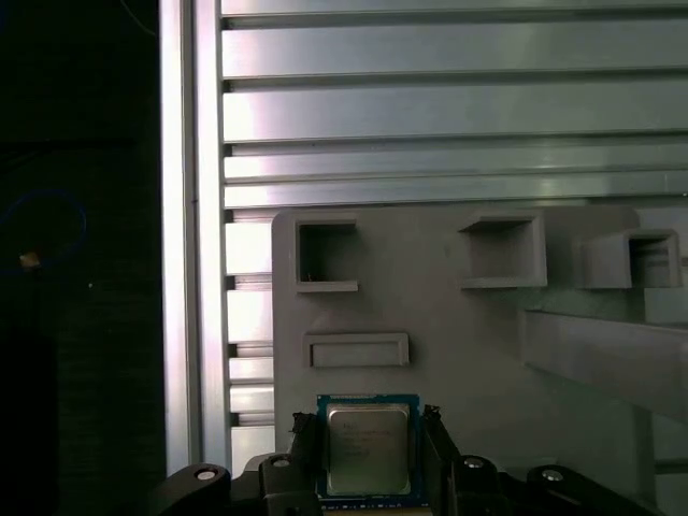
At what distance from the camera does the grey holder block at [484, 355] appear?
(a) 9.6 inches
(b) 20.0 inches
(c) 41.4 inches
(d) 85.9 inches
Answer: a
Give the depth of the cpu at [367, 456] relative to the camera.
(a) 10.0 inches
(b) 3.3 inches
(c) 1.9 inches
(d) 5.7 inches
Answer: d
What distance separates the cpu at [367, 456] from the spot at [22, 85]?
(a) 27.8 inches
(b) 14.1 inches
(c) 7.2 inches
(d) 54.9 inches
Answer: d
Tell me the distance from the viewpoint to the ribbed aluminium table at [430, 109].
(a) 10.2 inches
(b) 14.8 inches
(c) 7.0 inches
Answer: a
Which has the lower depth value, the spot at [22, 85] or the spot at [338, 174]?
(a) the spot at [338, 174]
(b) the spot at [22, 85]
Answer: a
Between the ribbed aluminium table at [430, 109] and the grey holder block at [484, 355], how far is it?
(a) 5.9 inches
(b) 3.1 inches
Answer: a
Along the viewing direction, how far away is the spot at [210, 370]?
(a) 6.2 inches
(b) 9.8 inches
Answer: b
